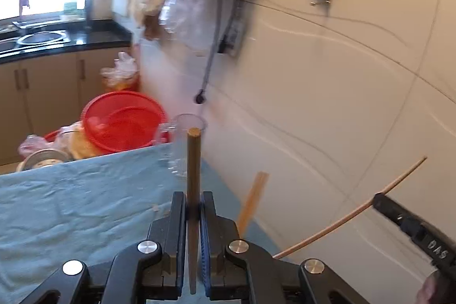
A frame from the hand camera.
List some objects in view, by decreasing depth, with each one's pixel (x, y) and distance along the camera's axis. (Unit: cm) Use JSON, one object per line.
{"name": "stainless steel sink", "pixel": [45, 38], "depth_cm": 127.6}
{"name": "clear plastic bag", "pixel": [124, 75], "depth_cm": 125.3}
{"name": "clear plastic bag", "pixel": [62, 141], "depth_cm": 88.2}
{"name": "clear plastic bag", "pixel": [78, 146], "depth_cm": 85.7}
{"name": "metal bowl", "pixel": [48, 157], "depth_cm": 85.2}
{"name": "clear plastic bag", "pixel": [32, 143], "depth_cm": 83.1}
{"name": "clear glass pitcher", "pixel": [175, 131], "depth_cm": 58.5}

